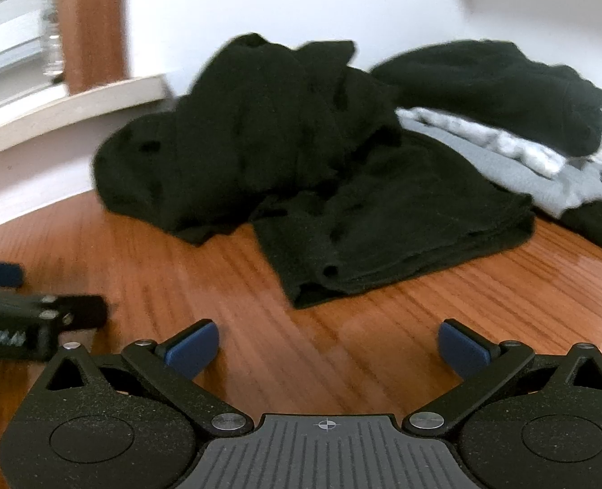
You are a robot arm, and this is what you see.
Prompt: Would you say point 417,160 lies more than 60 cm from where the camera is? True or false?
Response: False.

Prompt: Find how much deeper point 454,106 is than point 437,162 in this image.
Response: Around 5.7 cm, I think.

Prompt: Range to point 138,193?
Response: Maybe 24.4 cm.

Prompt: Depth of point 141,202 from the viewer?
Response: 24.3 cm from the camera.

